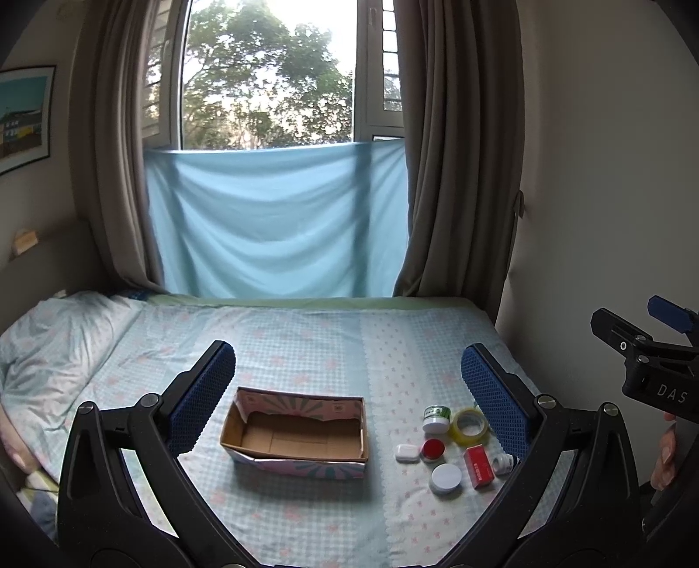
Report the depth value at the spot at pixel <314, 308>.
Close to 1045 mm.
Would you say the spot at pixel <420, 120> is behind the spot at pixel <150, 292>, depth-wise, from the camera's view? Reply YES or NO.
NO
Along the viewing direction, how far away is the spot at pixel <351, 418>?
613 mm, roughly.
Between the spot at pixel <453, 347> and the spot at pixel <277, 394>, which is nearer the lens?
The spot at pixel <277, 394>.
